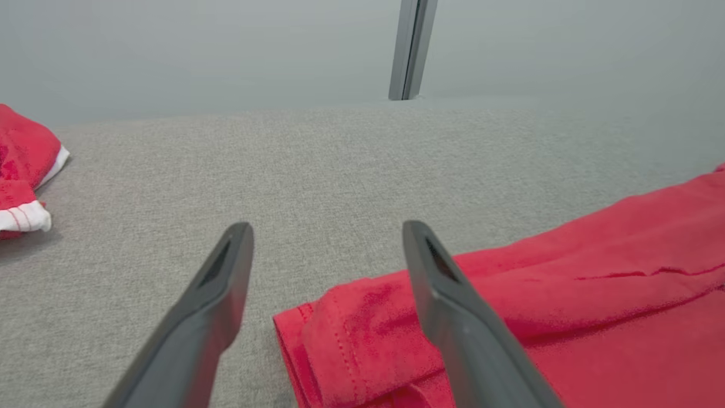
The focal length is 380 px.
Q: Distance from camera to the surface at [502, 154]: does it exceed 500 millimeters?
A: No.
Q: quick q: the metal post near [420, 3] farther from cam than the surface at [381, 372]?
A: Yes.
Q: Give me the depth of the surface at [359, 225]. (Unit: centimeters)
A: 24.0 centimeters.
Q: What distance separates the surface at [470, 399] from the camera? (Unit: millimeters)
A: 67 millimeters.
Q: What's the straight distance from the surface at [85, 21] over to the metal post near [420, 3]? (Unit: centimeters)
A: 53.0 centimeters.
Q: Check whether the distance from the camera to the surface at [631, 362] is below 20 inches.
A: Yes.
